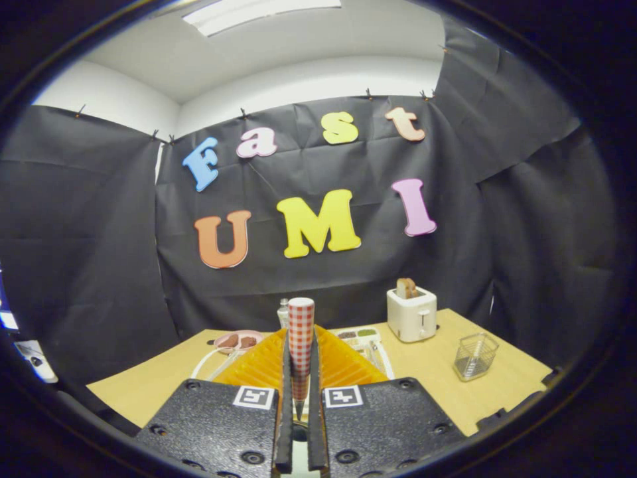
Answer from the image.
delta depth the dish rack at <207, 362> vs the orange ribbed plate at <263, 365>?
Answer: 45 cm
